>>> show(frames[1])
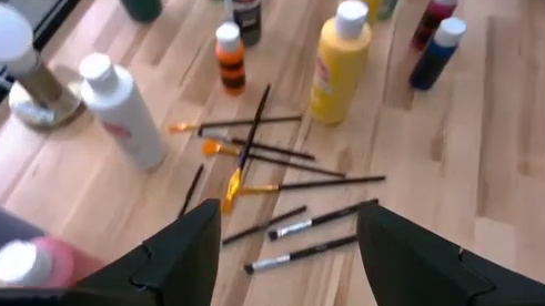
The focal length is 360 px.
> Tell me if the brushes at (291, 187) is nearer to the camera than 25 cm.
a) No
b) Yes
a) No
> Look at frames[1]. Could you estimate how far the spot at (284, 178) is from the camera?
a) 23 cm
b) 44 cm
b) 44 cm
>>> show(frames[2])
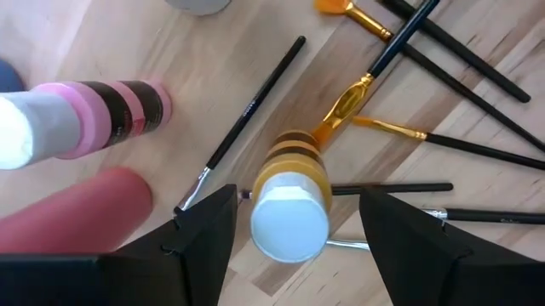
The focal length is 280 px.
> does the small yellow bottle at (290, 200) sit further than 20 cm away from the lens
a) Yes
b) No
b) No
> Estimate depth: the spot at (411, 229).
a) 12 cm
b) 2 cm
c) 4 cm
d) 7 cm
d) 7 cm
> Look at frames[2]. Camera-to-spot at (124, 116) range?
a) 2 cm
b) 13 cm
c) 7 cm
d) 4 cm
b) 13 cm
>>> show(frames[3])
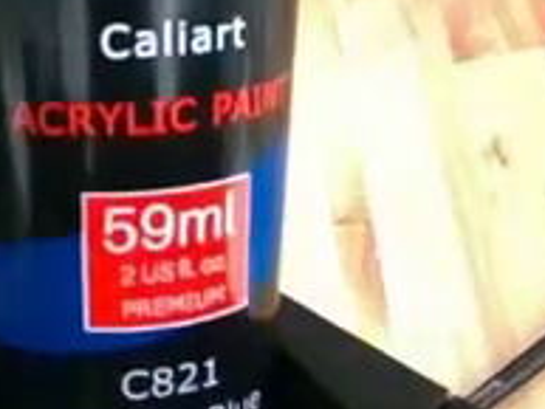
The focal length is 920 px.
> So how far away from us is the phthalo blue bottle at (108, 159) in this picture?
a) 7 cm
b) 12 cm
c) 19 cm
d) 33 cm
a) 7 cm
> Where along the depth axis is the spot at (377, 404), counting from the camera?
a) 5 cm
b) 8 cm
b) 8 cm
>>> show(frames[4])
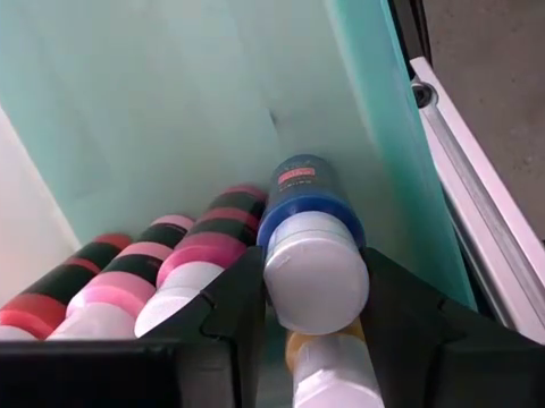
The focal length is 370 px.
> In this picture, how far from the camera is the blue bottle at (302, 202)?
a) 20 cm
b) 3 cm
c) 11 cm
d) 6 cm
c) 11 cm
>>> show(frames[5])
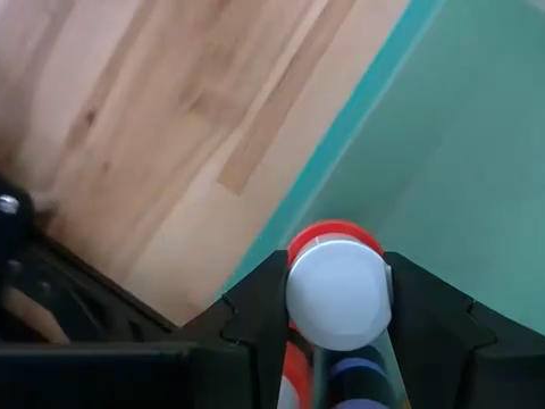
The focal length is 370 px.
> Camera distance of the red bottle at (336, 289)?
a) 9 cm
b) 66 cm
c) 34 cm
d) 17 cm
a) 9 cm
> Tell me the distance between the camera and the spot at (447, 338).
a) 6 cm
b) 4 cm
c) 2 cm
a) 6 cm
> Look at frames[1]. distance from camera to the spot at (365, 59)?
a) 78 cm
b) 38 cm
b) 38 cm
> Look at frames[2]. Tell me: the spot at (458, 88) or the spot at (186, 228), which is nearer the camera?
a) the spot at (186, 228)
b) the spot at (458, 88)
a) the spot at (186, 228)
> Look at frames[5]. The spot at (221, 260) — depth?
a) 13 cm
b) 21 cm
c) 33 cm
b) 21 cm
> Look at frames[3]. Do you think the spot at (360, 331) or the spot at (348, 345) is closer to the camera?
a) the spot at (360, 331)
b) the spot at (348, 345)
b) the spot at (348, 345)
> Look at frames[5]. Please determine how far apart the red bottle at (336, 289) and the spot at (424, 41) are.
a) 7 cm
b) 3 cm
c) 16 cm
c) 16 cm
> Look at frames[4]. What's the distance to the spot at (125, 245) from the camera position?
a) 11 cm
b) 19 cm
b) 19 cm
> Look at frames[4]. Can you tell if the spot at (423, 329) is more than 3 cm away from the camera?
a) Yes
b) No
a) Yes
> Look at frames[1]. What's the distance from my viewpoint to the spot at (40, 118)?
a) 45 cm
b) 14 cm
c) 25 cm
a) 45 cm
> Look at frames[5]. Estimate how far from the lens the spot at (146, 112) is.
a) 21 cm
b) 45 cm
a) 21 cm
